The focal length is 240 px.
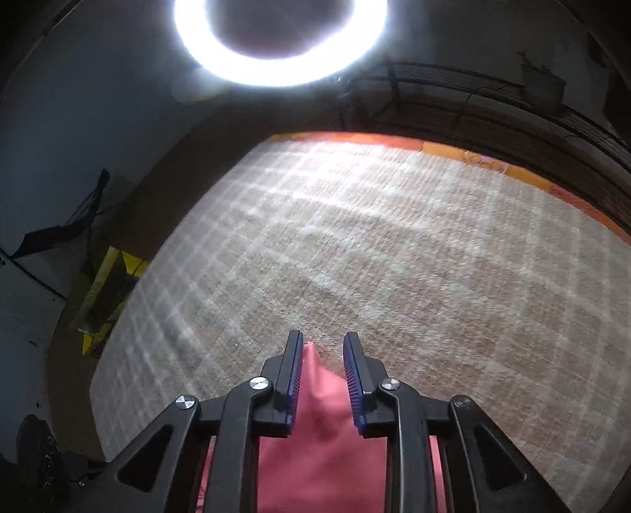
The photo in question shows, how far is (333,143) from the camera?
29.4cm

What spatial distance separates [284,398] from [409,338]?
0.332ft

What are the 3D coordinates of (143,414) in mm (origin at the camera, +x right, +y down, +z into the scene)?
(-199, 160, 188)

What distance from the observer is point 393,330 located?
0.499ft

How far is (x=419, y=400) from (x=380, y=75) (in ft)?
2.905

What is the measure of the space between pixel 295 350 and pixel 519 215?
212 millimetres

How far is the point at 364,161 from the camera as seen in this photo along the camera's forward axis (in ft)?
0.819

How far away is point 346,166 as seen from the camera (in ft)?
0.837

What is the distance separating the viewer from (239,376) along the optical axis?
0.174m

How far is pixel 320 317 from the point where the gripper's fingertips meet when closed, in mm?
47

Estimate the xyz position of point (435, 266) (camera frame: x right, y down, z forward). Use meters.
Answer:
(0.086, -0.005, 0.163)

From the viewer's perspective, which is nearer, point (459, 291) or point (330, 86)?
point (459, 291)

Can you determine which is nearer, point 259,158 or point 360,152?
point 360,152

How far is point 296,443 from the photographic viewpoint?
11.5cm

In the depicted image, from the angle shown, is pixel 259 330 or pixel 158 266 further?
pixel 158 266

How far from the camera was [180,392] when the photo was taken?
0.185 m

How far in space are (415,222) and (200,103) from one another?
2.364 m

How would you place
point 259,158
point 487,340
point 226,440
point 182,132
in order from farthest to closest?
point 182,132
point 259,158
point 487,340
point 226,440

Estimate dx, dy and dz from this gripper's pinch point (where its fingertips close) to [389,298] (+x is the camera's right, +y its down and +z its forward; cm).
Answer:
(4.9, -1.9, 3.5)

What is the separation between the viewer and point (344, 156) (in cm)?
26.7

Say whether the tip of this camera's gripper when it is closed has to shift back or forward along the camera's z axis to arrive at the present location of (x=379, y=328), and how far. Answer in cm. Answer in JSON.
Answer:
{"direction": "forward", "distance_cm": 2.7}

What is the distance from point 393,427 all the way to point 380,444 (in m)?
0.054

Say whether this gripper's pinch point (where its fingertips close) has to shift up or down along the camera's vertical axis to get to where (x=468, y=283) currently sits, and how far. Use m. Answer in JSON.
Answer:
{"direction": "up", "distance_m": 0.030}

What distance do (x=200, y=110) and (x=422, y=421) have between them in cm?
248.3

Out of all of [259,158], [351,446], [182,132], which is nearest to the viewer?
[351,446]

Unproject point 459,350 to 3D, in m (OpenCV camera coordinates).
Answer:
(0.090, 0.048, 0.130)

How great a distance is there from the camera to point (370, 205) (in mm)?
213
